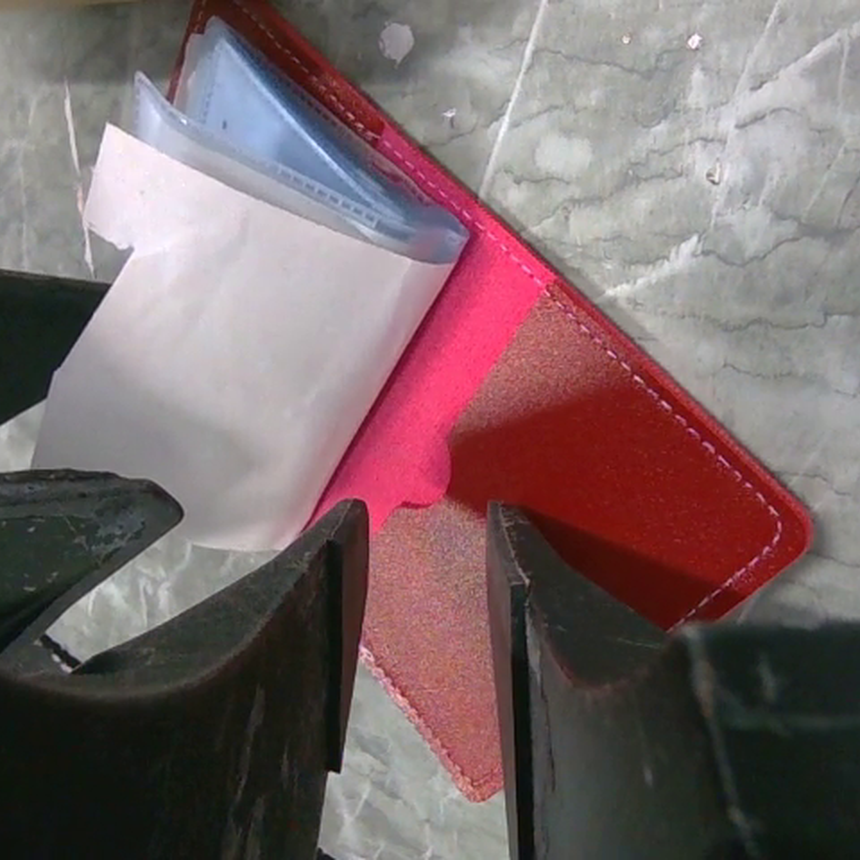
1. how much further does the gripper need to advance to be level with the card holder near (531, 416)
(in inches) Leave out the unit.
0.4
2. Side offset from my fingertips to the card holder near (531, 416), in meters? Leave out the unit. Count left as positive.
-0.019
